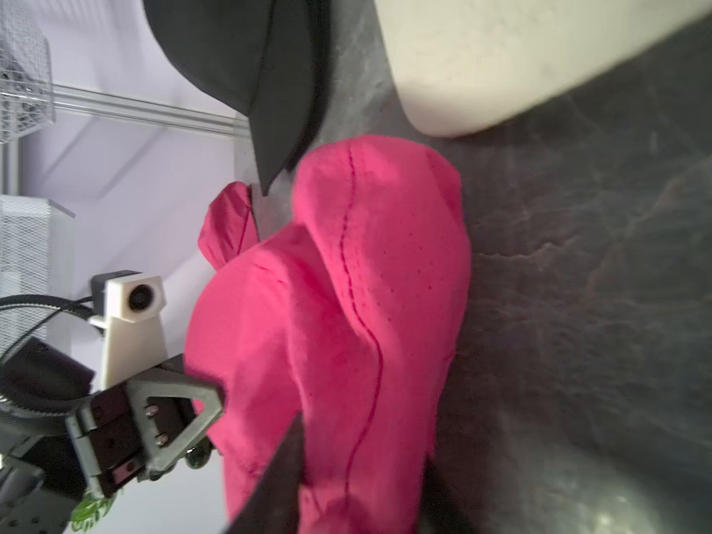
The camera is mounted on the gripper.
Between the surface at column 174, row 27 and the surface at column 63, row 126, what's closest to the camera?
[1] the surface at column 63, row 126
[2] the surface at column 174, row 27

2

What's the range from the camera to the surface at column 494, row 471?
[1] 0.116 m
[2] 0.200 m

1

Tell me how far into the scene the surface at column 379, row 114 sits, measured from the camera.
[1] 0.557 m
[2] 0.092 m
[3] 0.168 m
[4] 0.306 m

3

